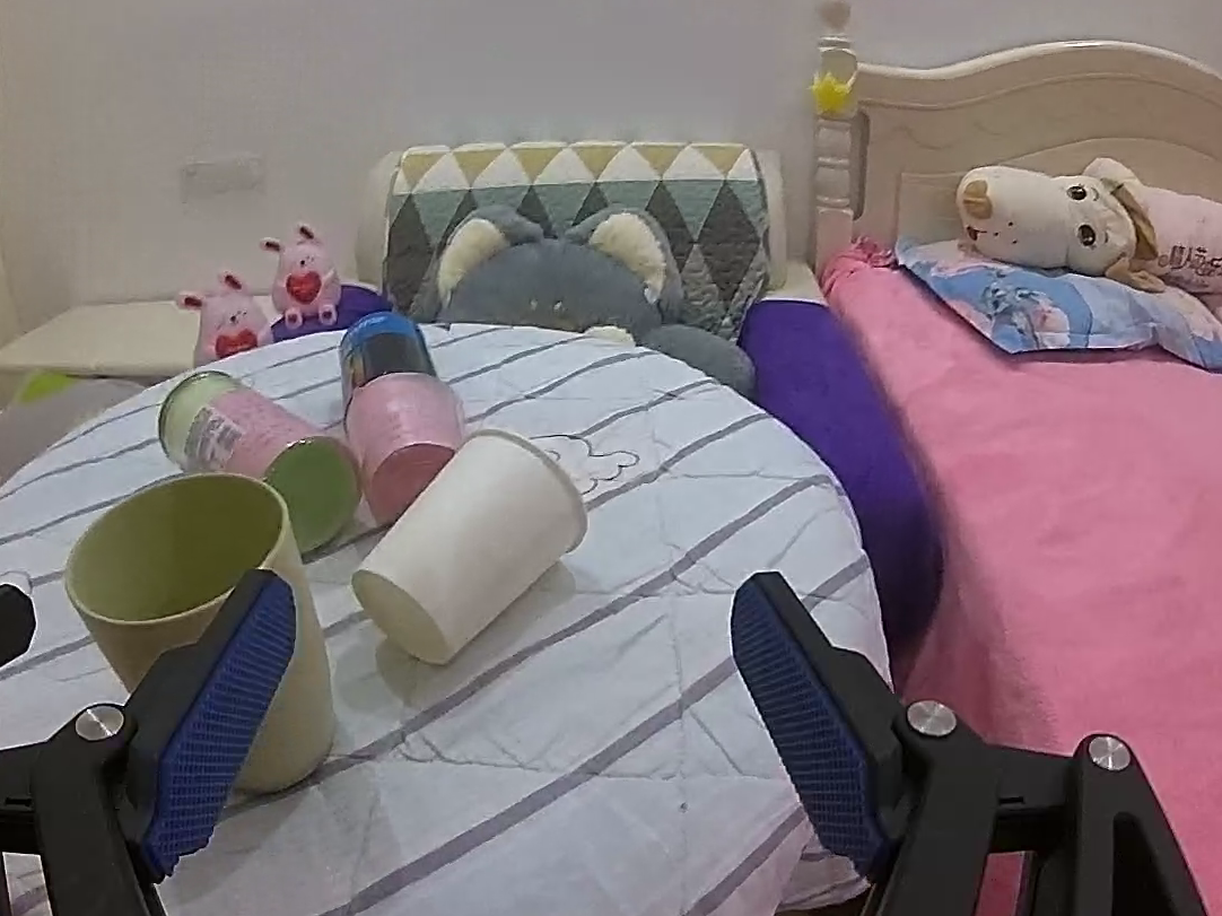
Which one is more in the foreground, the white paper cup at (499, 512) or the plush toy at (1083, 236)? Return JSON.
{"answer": "white paper cup"}

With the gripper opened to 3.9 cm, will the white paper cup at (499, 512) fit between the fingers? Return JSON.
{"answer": false}

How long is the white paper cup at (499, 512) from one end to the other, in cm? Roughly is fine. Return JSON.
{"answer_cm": 10}

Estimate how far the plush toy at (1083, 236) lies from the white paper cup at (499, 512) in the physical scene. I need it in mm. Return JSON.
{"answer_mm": 1160}

